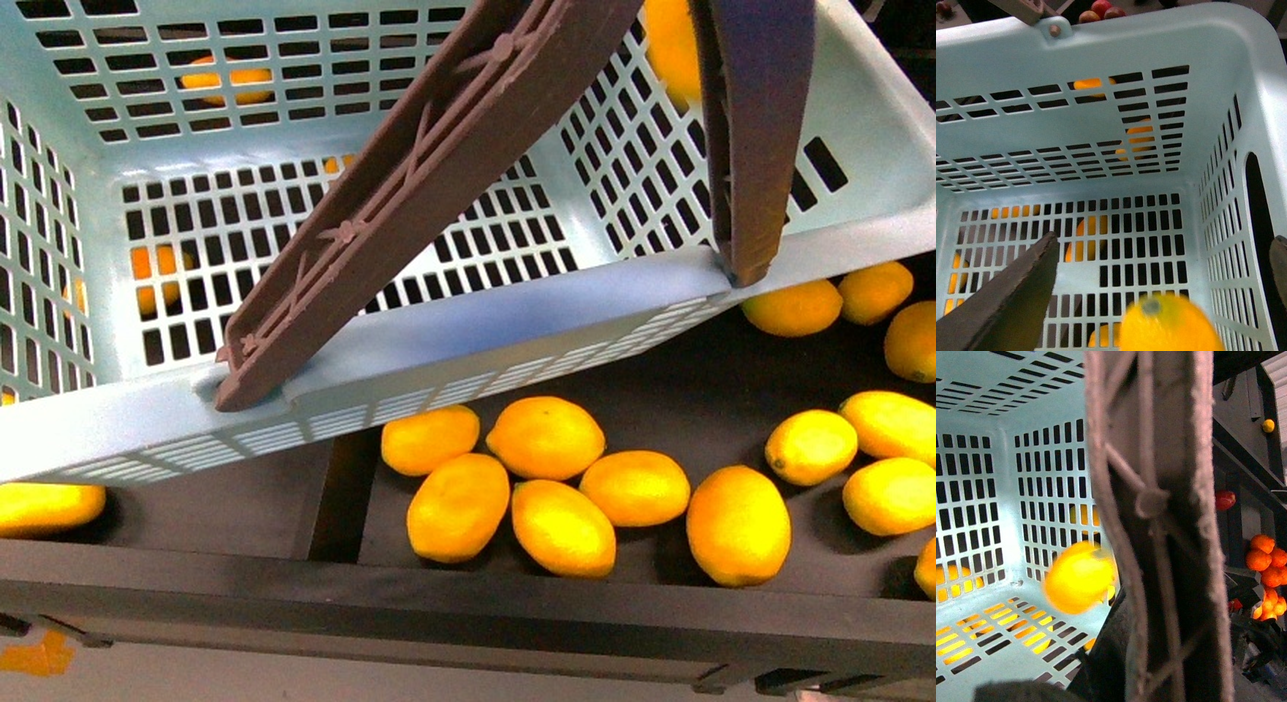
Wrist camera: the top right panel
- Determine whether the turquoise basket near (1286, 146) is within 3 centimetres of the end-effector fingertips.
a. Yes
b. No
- b. No
